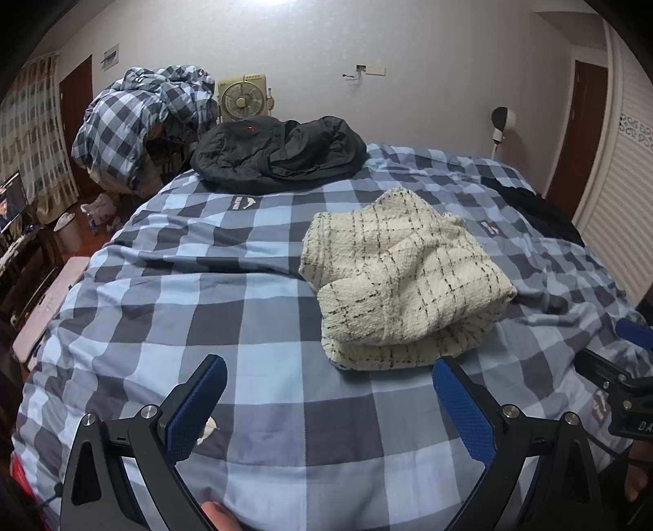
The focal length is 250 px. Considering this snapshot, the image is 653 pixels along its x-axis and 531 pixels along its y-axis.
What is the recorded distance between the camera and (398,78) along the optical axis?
5.118 ft

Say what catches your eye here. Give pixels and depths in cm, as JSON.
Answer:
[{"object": "black jacket", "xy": [282, 153], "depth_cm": 65.2}, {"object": "blue-and-grey checked bed cover", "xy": [245, 311], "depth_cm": 33.8}, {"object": "fan", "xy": [244, 98], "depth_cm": 142.9}]

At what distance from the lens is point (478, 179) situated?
812 millimetres

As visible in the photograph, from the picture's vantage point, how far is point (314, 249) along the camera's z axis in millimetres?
294

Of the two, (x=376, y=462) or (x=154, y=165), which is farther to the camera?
(x=154, y=165)

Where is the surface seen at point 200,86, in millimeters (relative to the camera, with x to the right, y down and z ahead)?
(-777, -1166, 1001)

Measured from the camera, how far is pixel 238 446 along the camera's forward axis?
20.9 centimetres

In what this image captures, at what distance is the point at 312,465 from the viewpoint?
7.98 inches

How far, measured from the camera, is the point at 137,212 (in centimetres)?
56.8

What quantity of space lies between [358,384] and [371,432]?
2.38 inches

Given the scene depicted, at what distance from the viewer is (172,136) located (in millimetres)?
1114

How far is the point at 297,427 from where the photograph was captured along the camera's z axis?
9.16 inches

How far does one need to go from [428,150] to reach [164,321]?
3.469ft

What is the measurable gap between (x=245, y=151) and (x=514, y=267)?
0.79 meters

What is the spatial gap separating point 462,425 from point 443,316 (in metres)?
0.19

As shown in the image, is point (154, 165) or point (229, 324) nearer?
point (229, 324)

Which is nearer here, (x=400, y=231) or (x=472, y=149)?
(x=400, y=231)

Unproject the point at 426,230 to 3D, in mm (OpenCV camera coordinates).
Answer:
(124, -68, 307)
